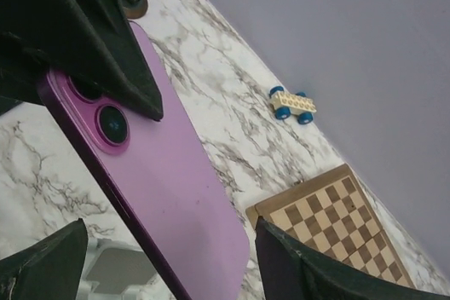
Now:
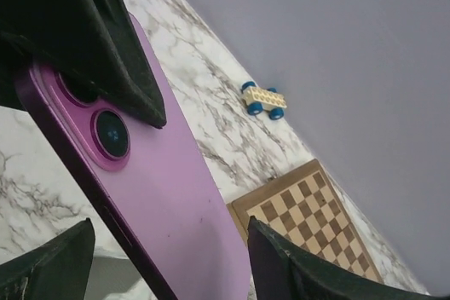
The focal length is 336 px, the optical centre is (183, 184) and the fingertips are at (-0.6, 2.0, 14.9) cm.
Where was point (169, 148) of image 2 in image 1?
[168, 139]
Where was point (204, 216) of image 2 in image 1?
[202, 199]
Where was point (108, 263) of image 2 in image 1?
[127, 256]
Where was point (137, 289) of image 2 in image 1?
[158, 284]
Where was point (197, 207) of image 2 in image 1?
[194, 191]
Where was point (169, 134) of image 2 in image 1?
[169, 127]
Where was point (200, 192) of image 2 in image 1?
[199, 178]
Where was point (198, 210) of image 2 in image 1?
[195, 194]
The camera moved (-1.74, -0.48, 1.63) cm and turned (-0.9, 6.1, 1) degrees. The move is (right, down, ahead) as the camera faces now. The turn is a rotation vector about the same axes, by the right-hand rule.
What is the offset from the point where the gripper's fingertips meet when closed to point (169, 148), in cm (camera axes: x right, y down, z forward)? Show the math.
Same point in image 1: (168, 139)
Lens distortion: small
Corrected for the turn = (168, 139) rotated by (0.9, -6.1, -1) degrees = (131, 134)
Parallax in x = 131 - 169 = -38 px
Pixels from centre = 131 - 183 = -52 px
Depth = (focal length · move right - pixels from centre · move ahead) / parallax = (336 · (-1.74) - (-52) · 1.63) / (-38) = (-584.64 - (-84.76)) / (-38) = -499.88 / (-38) = 13.2 cm
Right of the camera = (x - centre x) · depth / focal length = (169 - 183) · 13.2 / 336 = -0.5 cm
Down from the camera = (y - centre y) · depth / focal length = (148 - 184) · 13.2 / 336 = -1.4 cm
From the fingertips = (right, down, depth) - fingertips = (-0.5, -1.4, 13.2) - (-0.6, 2.0, 14.9) = (0.1, -3.4, -1.7) cm
Would the fingertips close on that exact spot? no
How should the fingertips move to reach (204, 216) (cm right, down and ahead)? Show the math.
Same point in image 1: (202, 199)
Lens distortion: small
Corrected for the turn = (202, 199) rotated by (0.9, -6.1, -1) degrees = (166, 194)
Parallax in x = 166 - 204 = -38 px
Pixels from centre = 166 - 183 = -17 px
Depth = (focal length · move right - pixels from centre · move ahead) / parallax = (336 · (-1.74) - (-17) · 1.63) / (-38) = (-584.64 - (-27.71)) / (-38) = -556.93 / (-38) = 14.7 cm
Right of the camera = (x - centre x) · depth / focal length = (204 - 183) · 14.7 / 336 = 0.9 cm
Down from the camera = (y - centre y) · depth / focal length = (216 - 184) · 14.7 / 336 = 1.4 cm
From the fingertips = (right, down, depth) - fingertips = (0.9, 1.4, 14.7) - (-0.6, 2.0, 14.9) = (1.5, -0.6, -0.2) cm
Would the fingertips close on that exact spot? yes
